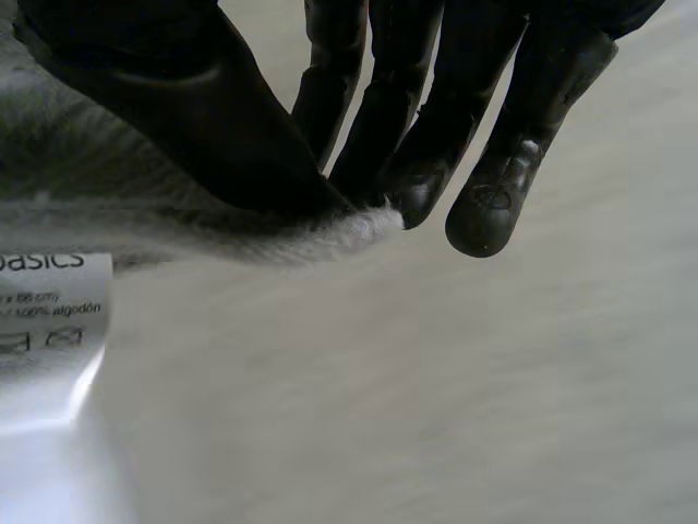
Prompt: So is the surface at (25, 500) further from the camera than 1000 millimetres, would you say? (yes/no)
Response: No

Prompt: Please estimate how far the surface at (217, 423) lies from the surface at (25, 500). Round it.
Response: 20 centimetres

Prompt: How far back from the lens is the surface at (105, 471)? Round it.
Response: 53 centimetres

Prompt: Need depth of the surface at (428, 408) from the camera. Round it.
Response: 53 centimetres

